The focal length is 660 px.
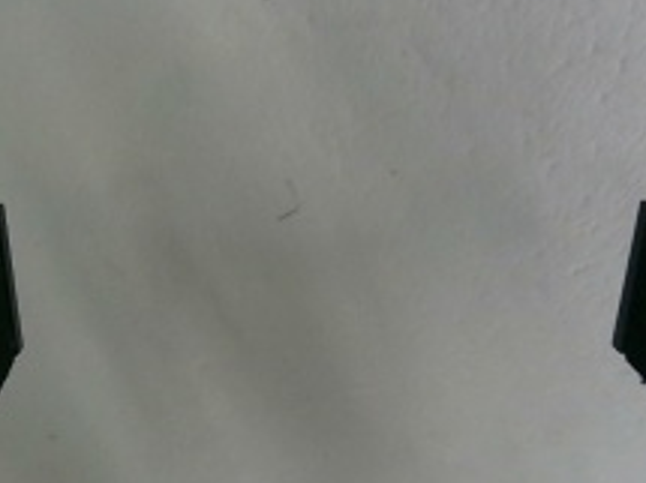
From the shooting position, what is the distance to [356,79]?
0.417ft

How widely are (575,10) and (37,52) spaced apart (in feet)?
0.343

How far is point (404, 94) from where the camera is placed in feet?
0.423

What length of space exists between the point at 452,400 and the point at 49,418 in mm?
88

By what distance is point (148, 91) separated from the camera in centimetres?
12.4

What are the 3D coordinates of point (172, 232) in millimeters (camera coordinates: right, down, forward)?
(-31, -2, 131)

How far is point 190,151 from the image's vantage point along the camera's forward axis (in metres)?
0.128

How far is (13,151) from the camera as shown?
0.411ft

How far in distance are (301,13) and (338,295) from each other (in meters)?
0.058

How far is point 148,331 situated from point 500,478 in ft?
0.276

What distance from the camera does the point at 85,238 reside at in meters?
0.130

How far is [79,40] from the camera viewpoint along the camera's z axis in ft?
0.397

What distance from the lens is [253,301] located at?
0.451 feet

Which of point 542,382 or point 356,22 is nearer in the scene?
point 356,22

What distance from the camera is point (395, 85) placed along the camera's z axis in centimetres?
12.8

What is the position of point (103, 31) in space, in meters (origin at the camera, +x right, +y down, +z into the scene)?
(-0.043, -0.041, 0.121)

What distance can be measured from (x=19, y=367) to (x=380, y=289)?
7.9 cm

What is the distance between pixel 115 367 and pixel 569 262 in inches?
3.85

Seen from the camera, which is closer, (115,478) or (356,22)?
(356,22)

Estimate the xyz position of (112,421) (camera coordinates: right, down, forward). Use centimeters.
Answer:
(-4.6, 4.0, 14.2)
